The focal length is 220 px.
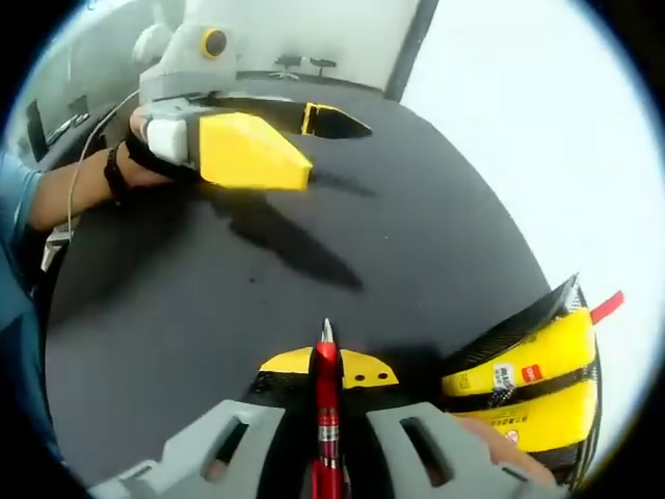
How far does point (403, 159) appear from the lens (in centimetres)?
30.2

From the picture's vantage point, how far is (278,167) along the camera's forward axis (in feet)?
0.212

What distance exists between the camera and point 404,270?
17.5cm

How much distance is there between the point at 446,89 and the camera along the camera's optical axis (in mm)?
418

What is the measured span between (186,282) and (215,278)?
0.071 ft

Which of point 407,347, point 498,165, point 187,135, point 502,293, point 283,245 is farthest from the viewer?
point 498,165

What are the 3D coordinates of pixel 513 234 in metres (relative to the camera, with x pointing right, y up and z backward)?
(0.320, 0.025, -0.285)

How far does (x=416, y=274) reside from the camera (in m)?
0.175

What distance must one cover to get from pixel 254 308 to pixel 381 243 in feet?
0.381

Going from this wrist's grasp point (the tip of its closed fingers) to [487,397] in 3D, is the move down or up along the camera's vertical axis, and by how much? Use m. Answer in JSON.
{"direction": "down", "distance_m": 0.032}

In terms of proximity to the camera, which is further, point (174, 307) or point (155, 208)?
point (155, 208)

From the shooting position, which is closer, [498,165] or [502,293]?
[502,293]

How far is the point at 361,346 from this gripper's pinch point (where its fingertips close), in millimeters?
11

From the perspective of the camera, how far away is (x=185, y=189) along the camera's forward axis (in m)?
0.168

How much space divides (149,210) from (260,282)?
12.9 centimetres

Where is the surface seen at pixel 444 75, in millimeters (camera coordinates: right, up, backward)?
(313, 478, -404)

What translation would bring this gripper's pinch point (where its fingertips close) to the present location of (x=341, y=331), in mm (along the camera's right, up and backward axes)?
(-4, 3, -5)

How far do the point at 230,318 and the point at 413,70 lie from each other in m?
0.810

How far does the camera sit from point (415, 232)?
0.207 m

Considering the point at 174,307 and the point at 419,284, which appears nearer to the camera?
the point at 174,307

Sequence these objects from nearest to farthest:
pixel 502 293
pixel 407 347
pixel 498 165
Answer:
1. pixel 407 347
2. pixel 502 293
3. pixel 498 165

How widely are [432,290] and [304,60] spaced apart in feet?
2.342

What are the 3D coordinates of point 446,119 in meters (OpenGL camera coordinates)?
(0.308, 0.345, -0.452)

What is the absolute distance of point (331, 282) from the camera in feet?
0.500

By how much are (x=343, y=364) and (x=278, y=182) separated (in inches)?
3.20

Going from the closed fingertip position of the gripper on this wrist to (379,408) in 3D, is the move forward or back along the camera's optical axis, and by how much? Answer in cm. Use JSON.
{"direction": "back", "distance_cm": 7.2}

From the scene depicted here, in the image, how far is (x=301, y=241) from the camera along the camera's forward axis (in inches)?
6.56
